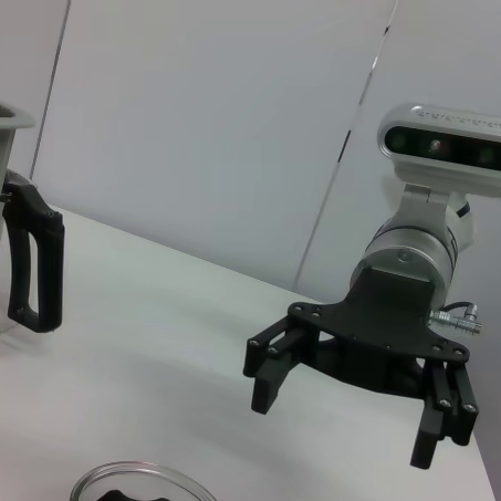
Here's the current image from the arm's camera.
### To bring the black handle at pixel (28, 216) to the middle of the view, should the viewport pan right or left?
left

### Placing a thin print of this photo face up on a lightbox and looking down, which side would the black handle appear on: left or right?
left

